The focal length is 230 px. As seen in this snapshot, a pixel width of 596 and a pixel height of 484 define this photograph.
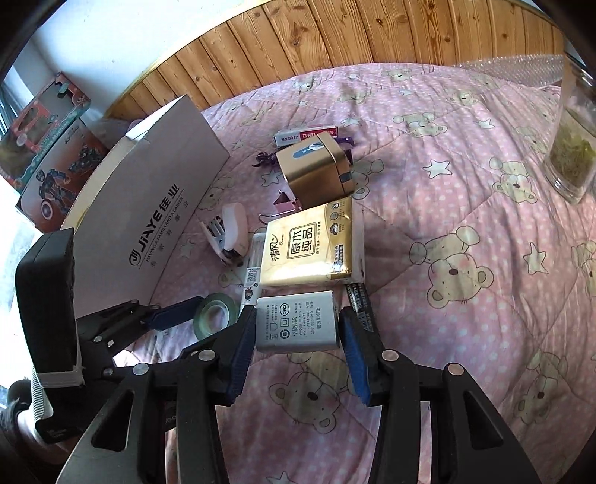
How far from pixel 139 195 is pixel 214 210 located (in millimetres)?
93

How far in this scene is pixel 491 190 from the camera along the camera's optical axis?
146 mm

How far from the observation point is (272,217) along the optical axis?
21.8 centimetres

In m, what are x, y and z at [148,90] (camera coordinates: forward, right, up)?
(0.471, -0.476, 0.514)

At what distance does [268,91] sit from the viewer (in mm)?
412

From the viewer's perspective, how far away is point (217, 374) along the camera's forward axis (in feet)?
0.231

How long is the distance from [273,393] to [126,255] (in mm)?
198

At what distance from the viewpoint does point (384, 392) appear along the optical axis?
62 millimetres

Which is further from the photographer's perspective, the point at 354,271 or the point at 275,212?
the point at 275,212

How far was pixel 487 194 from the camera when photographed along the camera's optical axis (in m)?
0.146

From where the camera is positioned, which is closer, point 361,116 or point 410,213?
point 410,213

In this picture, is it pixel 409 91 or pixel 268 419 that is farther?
pixel 409 91

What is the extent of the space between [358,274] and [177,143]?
251 millimetres

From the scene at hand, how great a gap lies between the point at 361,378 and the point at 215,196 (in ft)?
0.871

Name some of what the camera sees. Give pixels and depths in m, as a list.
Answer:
- white charger [296,322]: 0.112 m
- black battery [360,302]: 0.142 m

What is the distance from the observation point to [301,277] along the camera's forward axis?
0.143m

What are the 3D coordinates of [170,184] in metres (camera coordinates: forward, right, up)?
(0.232, -0.150, 0.080)

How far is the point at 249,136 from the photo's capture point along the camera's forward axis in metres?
0.325
